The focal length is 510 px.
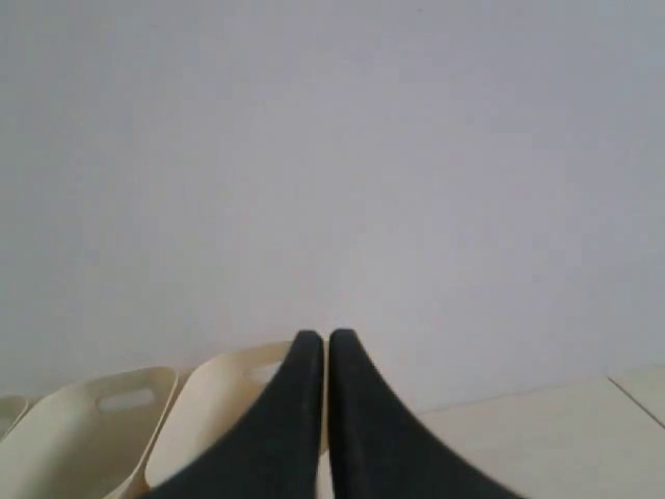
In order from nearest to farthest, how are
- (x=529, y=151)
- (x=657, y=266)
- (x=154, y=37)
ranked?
1. (x=154, y=37)
2. (x=529, y=151)
3. (x=657, y=266)

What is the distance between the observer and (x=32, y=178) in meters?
0.582

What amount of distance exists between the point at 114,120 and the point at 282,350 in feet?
1.107

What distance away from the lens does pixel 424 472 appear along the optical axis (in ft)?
0.212

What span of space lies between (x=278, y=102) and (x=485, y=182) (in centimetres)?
26.1

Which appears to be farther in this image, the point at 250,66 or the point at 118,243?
the point at 118,243

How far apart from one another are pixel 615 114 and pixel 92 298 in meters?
0.660

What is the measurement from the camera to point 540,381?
691mm

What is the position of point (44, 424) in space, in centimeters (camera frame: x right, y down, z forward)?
(-34.1, 23.4, 61.5)

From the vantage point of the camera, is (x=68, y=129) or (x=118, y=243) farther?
(x=118, y=243)

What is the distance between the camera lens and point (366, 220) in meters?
0.620

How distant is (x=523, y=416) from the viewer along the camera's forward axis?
2.131ft

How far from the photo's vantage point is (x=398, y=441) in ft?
0.239

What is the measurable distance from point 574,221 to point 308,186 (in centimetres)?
33.0

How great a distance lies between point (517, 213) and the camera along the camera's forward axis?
62.8 cm

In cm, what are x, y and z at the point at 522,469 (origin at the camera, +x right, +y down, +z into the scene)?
(20.9, 26.4, 56.5)

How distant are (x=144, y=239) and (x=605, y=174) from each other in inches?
21.89

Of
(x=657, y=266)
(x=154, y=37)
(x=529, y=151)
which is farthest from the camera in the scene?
(x=657, y=266)

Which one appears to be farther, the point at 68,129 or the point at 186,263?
the point at 186,263

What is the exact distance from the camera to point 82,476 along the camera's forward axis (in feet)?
2.155

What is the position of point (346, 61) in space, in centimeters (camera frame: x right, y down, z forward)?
(1.7, -18.1, 56.0)

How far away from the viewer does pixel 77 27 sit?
1.758 feet

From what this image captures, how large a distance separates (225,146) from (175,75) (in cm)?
9.0
